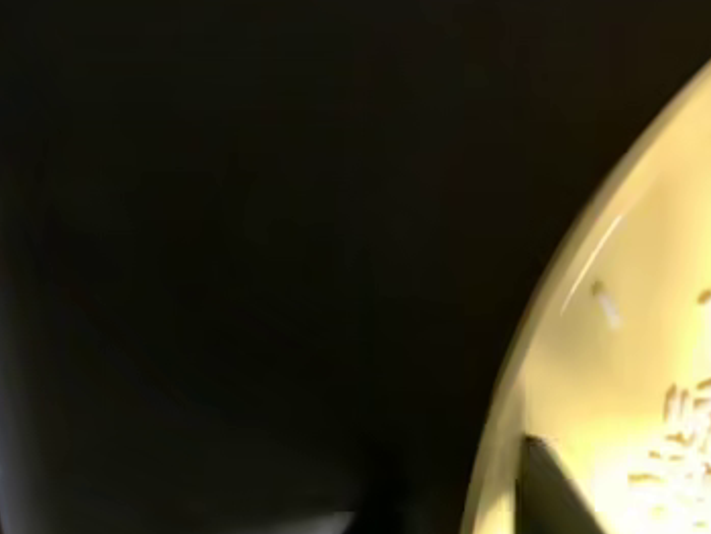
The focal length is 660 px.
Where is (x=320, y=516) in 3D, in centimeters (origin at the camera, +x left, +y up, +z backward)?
(0.5, -3.6, -9.8)

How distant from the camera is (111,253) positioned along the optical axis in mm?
90

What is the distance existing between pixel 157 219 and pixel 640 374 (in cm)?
7.2

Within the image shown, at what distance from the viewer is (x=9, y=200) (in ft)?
0.288

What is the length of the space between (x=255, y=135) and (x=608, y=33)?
5.2cm

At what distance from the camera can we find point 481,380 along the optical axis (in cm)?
9.6

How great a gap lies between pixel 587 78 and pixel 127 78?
0.062 meters

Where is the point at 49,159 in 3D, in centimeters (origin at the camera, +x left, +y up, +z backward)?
(3.7, 1.3, -8.7)

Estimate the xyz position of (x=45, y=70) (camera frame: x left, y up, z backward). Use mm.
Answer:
(37, 24, -86)

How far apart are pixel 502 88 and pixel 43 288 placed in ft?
0.215

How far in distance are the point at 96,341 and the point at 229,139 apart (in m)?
0.031

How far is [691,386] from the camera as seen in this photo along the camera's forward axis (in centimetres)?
9.5

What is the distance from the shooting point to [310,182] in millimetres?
90

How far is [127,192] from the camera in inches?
3.49

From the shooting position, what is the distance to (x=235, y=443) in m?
0.095

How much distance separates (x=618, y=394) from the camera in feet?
0.311

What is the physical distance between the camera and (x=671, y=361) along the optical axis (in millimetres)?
95
